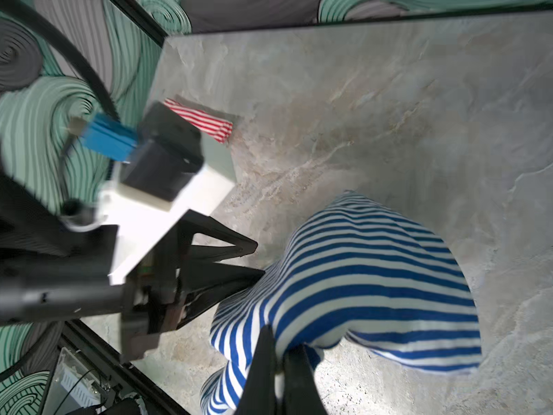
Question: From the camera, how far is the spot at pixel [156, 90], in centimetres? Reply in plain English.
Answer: The spot at pixel [156, 90] sits 59.4 centimetres from the camera.

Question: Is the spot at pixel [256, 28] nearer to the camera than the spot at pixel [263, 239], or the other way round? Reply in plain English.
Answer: Checking the spot at pixel [263, 239] against the spot at pixel [256, 28], the one with less depth is the spot at pixel [263, 239].

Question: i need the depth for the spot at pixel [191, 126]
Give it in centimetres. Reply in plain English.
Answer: From where the picture was taken, the spot at pixel [191, 126] is about 11.6 centimetres away.

